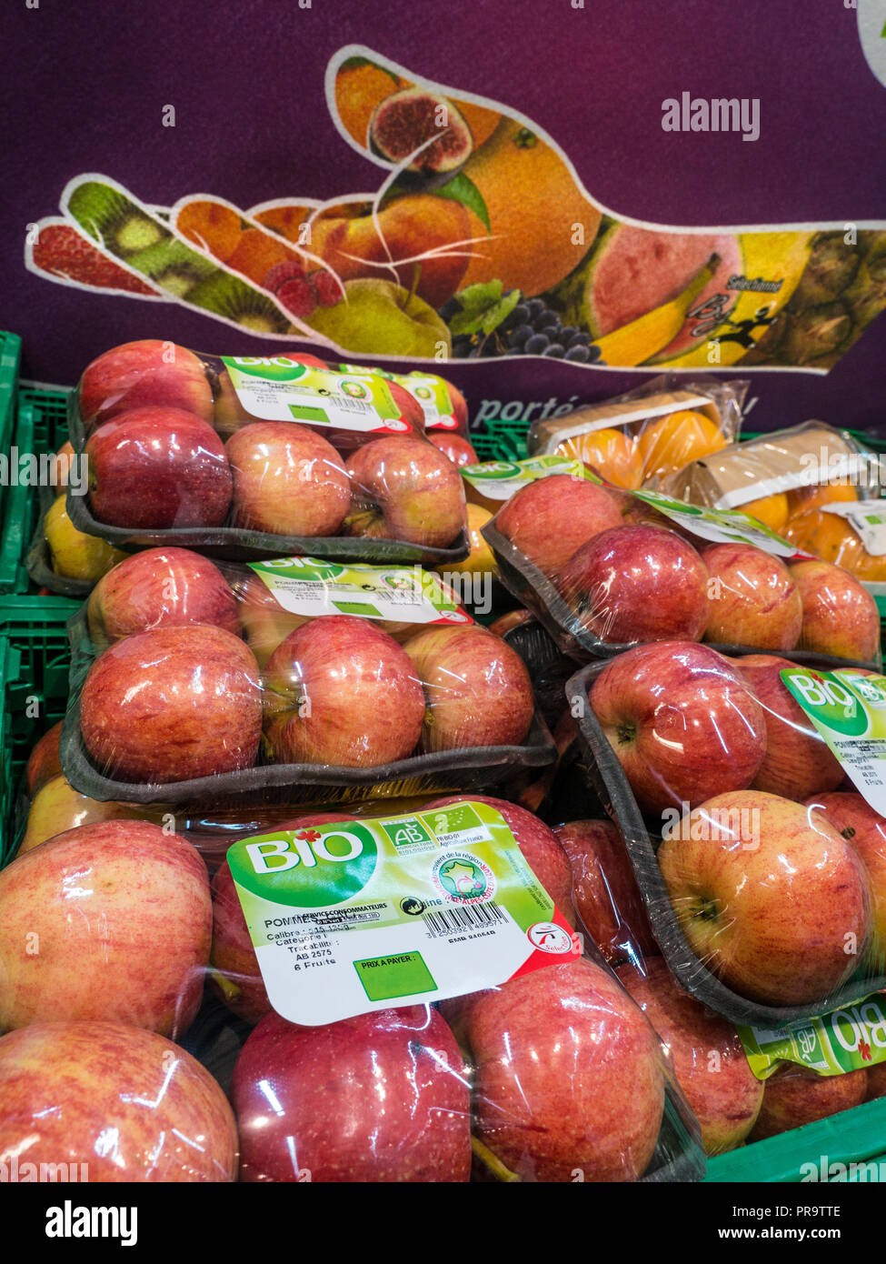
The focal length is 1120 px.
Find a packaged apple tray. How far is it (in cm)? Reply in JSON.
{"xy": [290, 684], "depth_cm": 46.4}
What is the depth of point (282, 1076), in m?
0.357
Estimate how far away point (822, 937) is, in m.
0.413
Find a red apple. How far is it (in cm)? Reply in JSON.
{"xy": [353, 1101], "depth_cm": 35.1}
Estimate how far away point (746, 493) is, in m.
0.691
